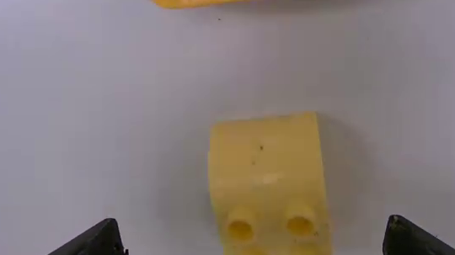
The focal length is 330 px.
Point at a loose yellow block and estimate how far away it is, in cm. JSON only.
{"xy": [268, 152], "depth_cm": 8.4}
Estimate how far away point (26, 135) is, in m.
0.115
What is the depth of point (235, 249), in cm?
8.4
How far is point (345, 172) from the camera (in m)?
0.105
